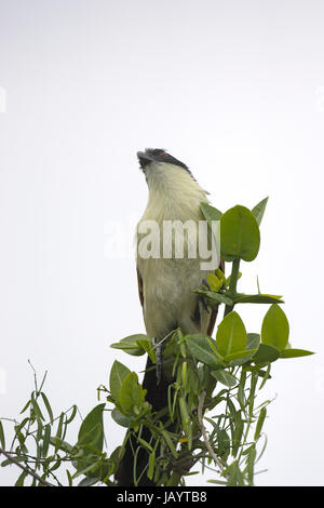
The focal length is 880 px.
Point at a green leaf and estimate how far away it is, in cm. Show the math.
Location: (239, 235)
Edges: (237, 205), (241, 258)
Apparent size = sqrt((241 - 237)^2 + (258 - 205)^2) = 53 px
Actual size ≈ 4.9 cm
Depth = focal length * actual size / apparent size = 880 * 4.9 / 53 = 81.4 cm
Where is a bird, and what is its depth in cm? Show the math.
Location: (166, 281)
Edges: (147, 485), (176, 161)
Apparent size = sqrt((176 - 147)^2 + (485 - 161)^2) = 325 px
Actual size ≈ 37.6 cm
Depth = focal length * actual size / apparent size = 880 * 37.6 / 325 = 101.8 cm
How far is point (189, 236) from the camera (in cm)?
97.3
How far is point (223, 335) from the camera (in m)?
0.77
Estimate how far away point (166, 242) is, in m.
0.99
